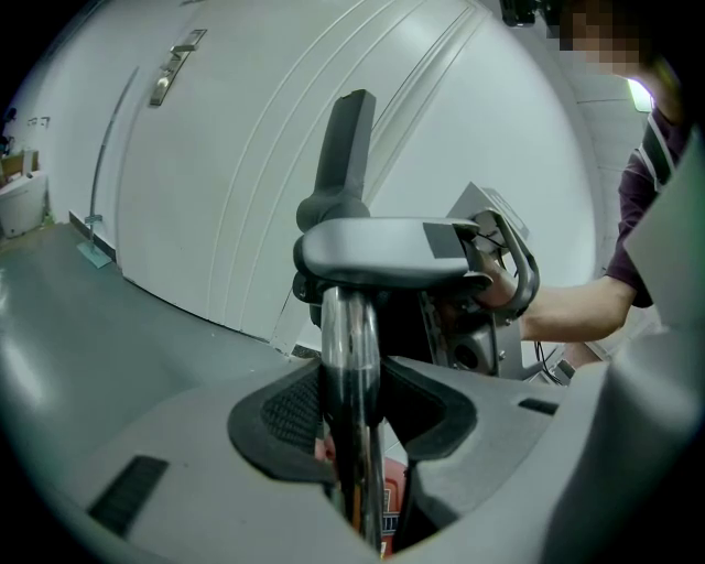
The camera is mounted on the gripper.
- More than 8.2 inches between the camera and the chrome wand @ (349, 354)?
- no
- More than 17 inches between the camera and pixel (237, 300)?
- yes
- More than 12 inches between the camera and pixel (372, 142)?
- yes
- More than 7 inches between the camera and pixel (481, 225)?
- no
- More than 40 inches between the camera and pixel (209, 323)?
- no
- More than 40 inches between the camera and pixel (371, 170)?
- no
